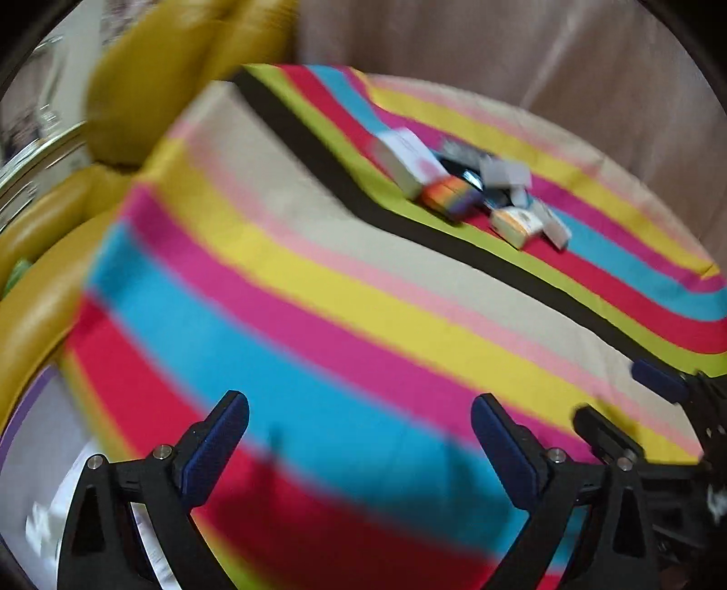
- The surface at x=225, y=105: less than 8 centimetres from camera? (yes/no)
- no
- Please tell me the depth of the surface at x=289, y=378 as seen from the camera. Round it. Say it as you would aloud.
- seventeen centimetres
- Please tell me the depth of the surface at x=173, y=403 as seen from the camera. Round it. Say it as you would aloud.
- fifteen centimetres
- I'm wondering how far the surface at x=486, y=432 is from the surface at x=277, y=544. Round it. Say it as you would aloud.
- twelve centimetres
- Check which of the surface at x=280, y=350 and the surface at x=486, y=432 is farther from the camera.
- the surface at x=280, y=350
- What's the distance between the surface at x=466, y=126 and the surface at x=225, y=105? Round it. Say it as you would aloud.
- thirty-five centimetres
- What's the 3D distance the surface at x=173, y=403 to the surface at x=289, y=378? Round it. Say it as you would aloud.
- eight centimetres
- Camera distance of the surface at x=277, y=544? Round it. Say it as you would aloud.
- eleven centimetres
